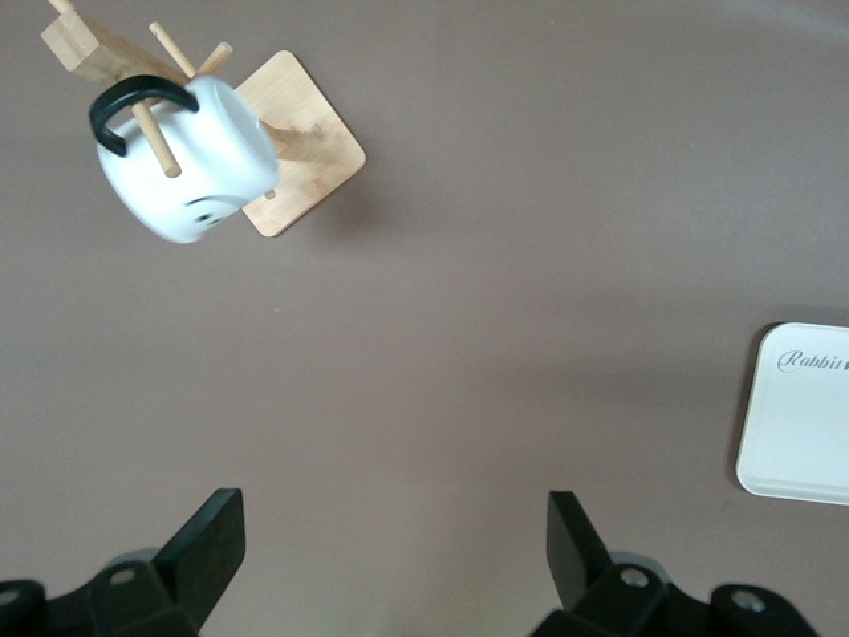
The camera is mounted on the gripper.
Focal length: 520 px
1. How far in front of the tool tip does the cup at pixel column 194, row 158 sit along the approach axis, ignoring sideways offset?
17.6 centimetres
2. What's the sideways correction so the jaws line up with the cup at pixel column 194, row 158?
14.0 centimetres left
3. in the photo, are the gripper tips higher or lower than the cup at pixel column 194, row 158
lower
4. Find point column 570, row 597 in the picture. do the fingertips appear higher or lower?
higher
